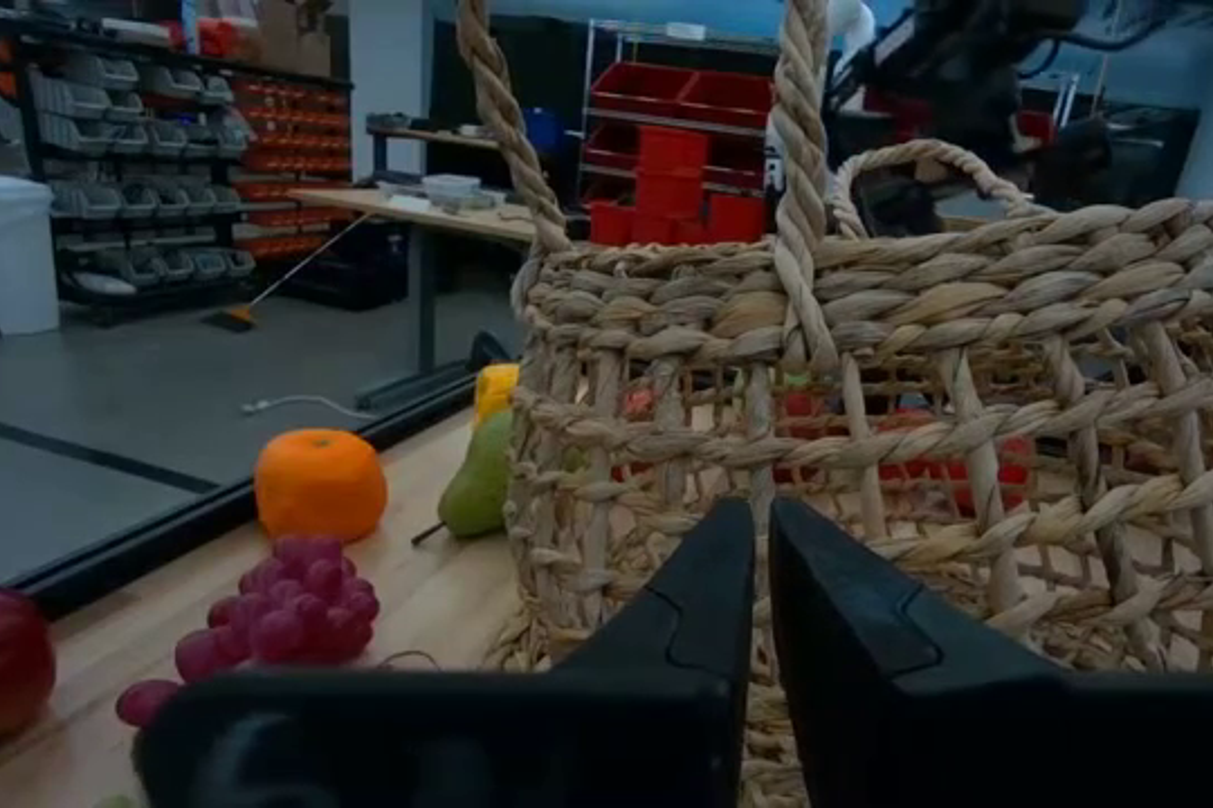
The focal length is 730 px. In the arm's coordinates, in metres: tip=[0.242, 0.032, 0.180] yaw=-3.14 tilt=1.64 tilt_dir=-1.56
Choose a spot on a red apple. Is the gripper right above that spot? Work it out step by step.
Red apple: at (16, 652)
Going straight down, the gripper lands: below the image
Error right in the image ≈ -0.258 m
Error up in the image ≈ 0.142 m
Image right, in the arm's axes = (cos(yaw), sin(yaw)) = (cos(-3.14), sin(-3.14)) = (-1.000, -0.002)
Image up, in the arm's axes = (-sin(yaw), cos(yaw)) = (0.002, -1.000)
Move = error right * image right + error up * image up = -0.258 * (-1.000, -0.002) + 0.142 * (0.002, -1.000) = (0.258, -0.141) m
Target = tip + move = (0.242, 0.032) + (0.258, -0.141) = (0.500, -0.109) m
Distance to move = sqrt(0.258^2 + (-0.141)^2) = 0.294 m
Lined up (within 0.02 m)? 0.294 >= 0.02, so no
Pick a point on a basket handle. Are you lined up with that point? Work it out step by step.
Basket handle: at (497, 104)
Going straight down, the gripper lands: below the image
Error right in the image ≈ -0.085 m
Error up in the image ≈ 0.136 m
Image right, in the arm's axes = (cos(yaw), sin(yaw)) = (cos(-3.14), sin(-3.14)) = (-1.000, -0.002)
Image up, in the arm's axes = (-sin(yaw), cos(yaw)) = (0.002, -1.000)
Move = error right * image right + error up * image up = -0.085 * (-1.000, -0.002) + 0.136 * (0.002, -1.000) = (0.085, -0.136) m
Target = tip + move = (0.242, 0.032) + (0.085, -0.136) = (0.327, -0.104) m
Distance to move = sqrt(0.085^2 + (-0.136)^2) = 0.160 m
Lined up (within 0.02 m)? 0.160 >= 0.02, so no
